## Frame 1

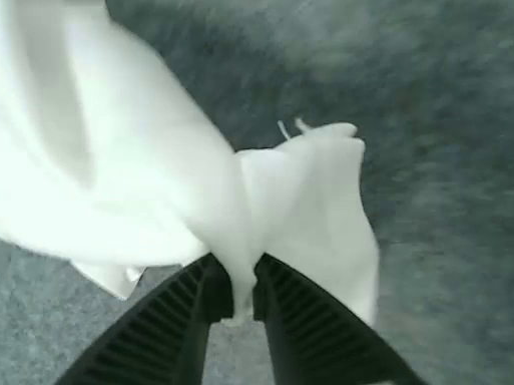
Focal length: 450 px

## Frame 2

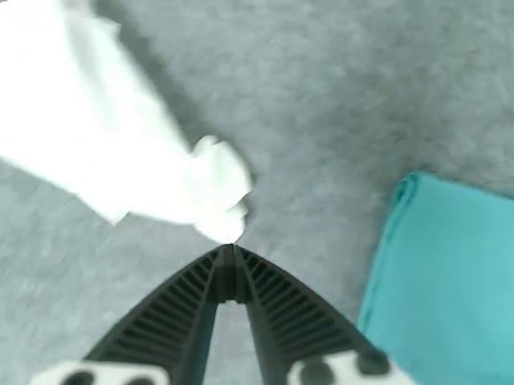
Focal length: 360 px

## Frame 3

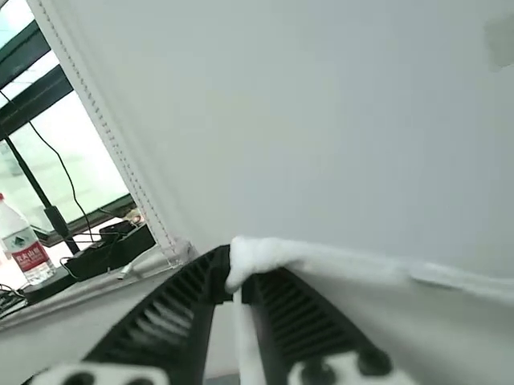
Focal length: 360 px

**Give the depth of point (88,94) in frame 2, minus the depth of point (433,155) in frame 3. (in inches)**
-11.3 inches.

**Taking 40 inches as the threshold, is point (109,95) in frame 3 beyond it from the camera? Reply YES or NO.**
NO.

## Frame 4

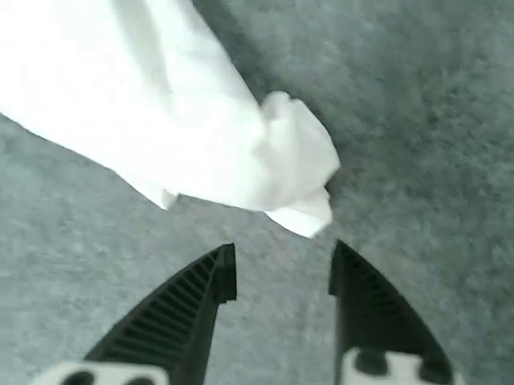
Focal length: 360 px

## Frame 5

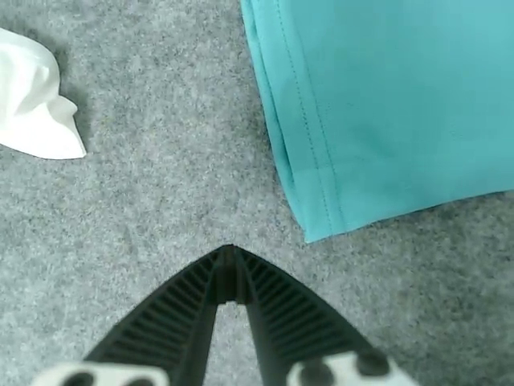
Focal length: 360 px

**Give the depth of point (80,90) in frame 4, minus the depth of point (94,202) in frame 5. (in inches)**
-1.1 inches.

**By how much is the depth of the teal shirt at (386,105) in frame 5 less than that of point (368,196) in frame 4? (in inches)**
1.2 inches.

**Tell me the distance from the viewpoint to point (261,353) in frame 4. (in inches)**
8.4 inches.

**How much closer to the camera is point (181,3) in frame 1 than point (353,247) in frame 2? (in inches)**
1.7 inches.

